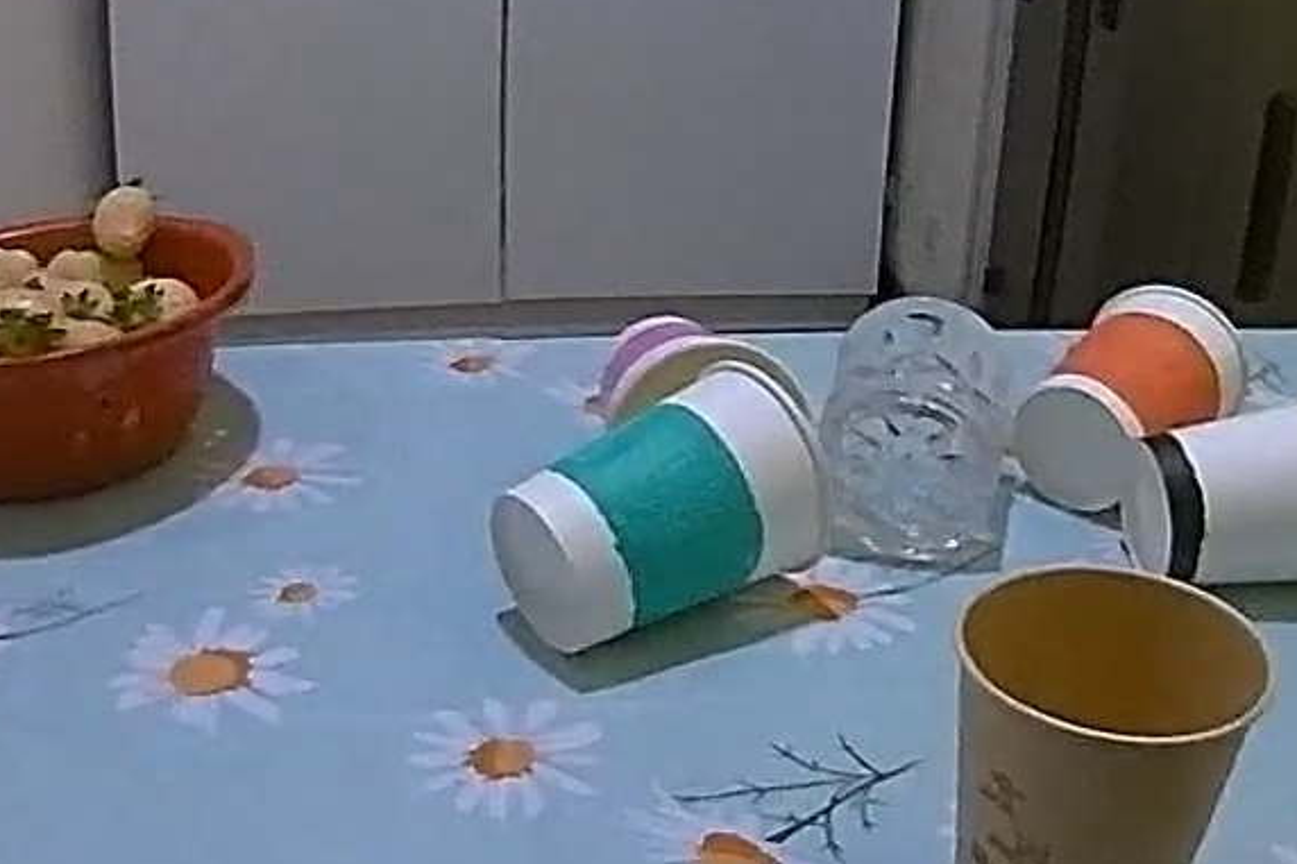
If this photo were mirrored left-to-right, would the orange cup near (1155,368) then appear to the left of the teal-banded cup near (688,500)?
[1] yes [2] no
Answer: [1] yes
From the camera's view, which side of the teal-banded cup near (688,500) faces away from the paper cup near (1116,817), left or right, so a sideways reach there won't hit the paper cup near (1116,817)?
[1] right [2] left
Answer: [2] left
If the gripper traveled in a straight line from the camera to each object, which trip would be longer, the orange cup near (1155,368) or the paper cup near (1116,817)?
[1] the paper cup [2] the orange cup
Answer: [2] the orange cup
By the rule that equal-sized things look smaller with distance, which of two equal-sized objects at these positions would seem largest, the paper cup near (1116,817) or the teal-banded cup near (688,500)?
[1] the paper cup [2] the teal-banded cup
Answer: [1] the paper cup
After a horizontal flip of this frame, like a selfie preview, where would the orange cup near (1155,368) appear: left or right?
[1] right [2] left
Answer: [2] left
